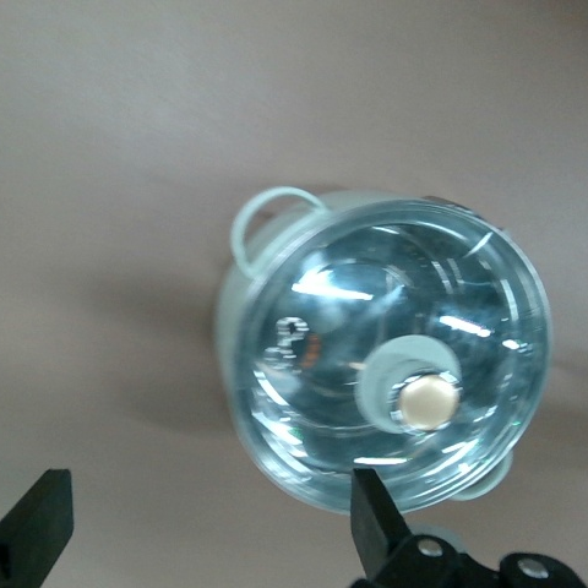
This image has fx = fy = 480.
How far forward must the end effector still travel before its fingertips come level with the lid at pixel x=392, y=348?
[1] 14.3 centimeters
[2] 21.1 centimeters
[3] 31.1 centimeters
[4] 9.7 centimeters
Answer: [1] 14.3 centimeters
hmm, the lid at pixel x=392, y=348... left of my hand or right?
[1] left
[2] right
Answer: [2] right
